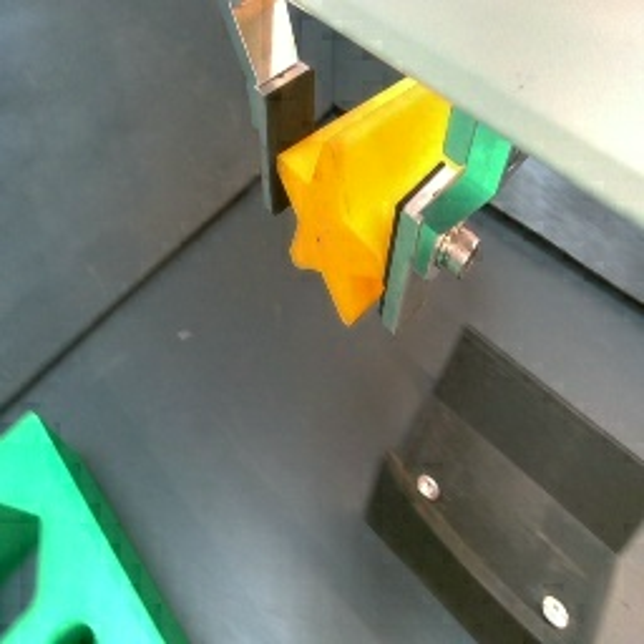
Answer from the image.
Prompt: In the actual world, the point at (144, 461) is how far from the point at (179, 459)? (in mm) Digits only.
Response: 22

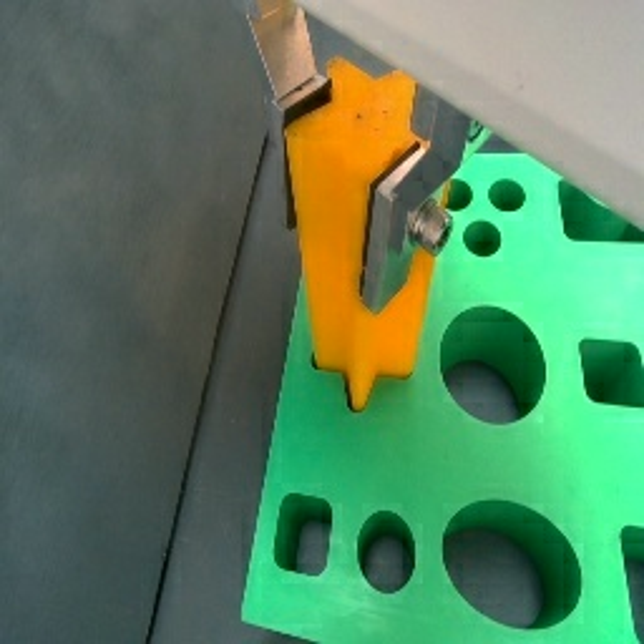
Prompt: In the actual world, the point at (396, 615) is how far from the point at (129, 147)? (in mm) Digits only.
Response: 284

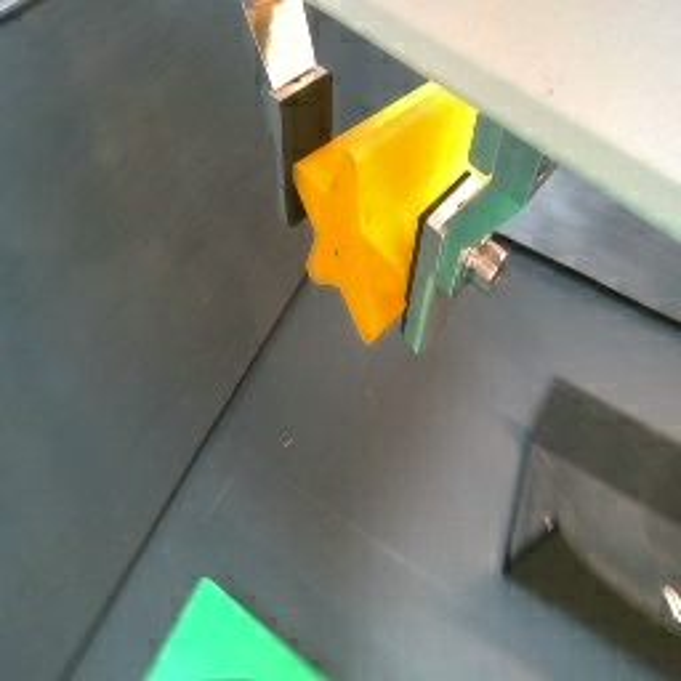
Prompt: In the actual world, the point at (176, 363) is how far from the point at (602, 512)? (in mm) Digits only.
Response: 300

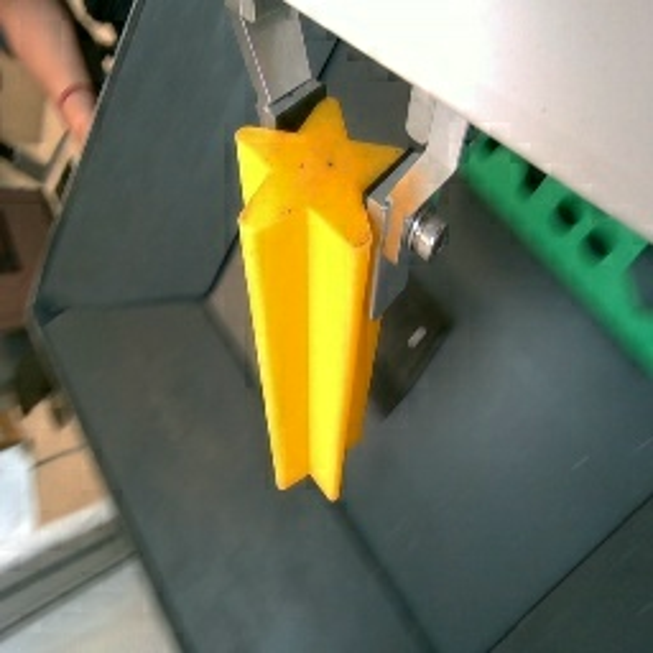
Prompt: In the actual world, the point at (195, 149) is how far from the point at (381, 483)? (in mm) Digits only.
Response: 404

